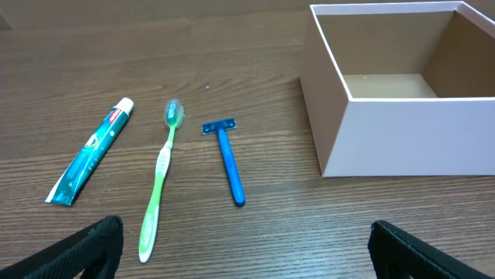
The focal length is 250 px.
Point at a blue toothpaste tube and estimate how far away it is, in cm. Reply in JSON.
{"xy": [64, 191], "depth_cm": 24.5}
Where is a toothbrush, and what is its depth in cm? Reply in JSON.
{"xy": [174, 109], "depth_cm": 30.7}
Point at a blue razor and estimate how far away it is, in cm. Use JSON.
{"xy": [219, 126], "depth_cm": 30.6}
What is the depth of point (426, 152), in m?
0.238
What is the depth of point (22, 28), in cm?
53.2
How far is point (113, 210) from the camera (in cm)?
24.1
